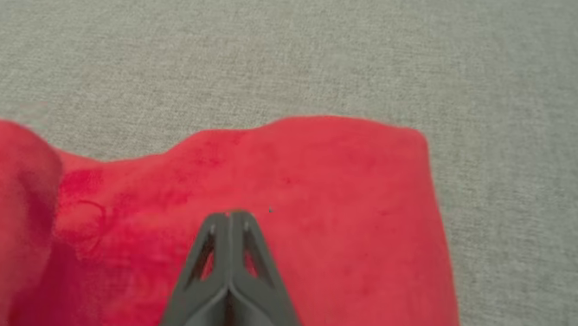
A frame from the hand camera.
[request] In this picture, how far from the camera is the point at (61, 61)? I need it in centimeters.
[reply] 21.6cm
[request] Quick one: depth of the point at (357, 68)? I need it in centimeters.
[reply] 21.2cm
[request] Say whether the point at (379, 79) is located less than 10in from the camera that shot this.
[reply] Yes
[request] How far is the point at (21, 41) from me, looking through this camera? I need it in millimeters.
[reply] 231mm
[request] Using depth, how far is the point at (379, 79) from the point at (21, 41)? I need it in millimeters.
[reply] 202mm
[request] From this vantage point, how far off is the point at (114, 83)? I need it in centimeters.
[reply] 20.3cm
